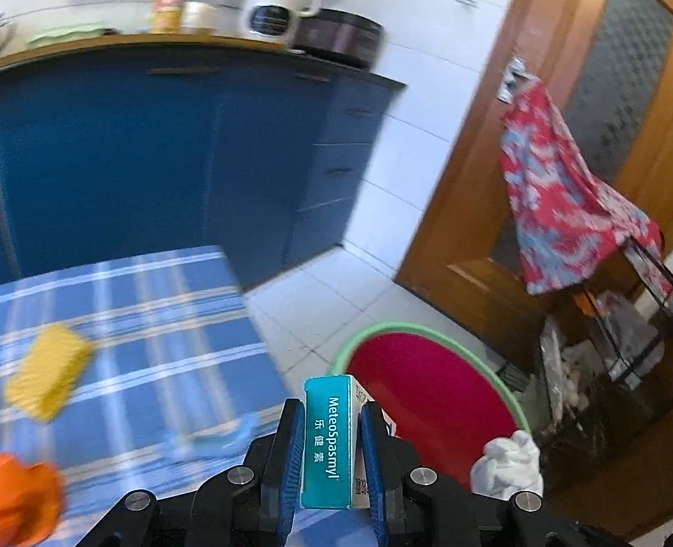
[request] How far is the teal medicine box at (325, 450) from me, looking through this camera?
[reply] Measured from the camera, the teal medicine box at (325, 450) is 97 mm away.
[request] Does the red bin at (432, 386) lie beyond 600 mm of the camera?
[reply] Nope.
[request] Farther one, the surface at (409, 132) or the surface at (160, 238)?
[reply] Of the surface at (409, 132) and the surface at (160, 238), the one sitting further away is the surface at (409, 132).
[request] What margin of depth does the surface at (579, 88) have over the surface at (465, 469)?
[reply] The offset in depth of the surface at (579, 88) relative to the surface at (465, 469) is 379 mm.
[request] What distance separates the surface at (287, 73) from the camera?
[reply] The surface at (287, 73) is at a depth of 742 mm.
